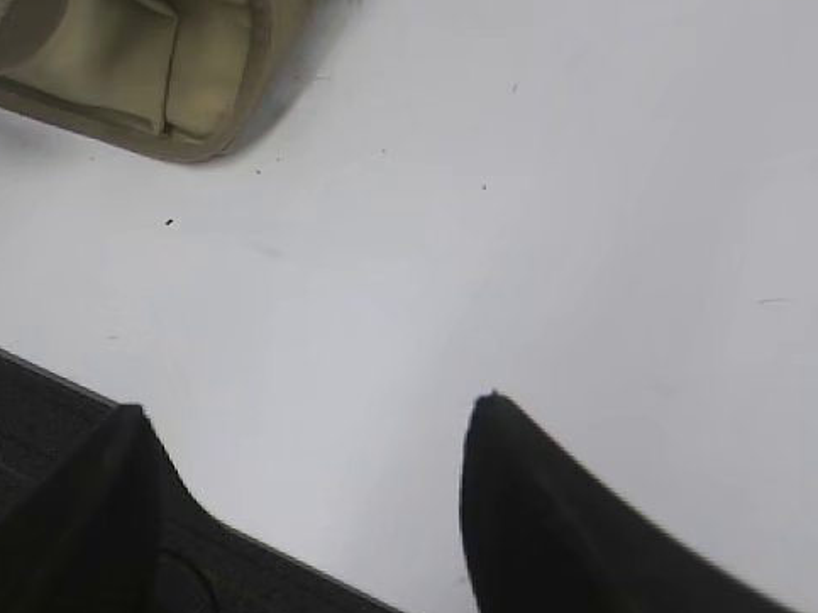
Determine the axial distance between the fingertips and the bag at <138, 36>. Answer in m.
0.304
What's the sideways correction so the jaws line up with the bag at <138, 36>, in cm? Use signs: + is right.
-7.5
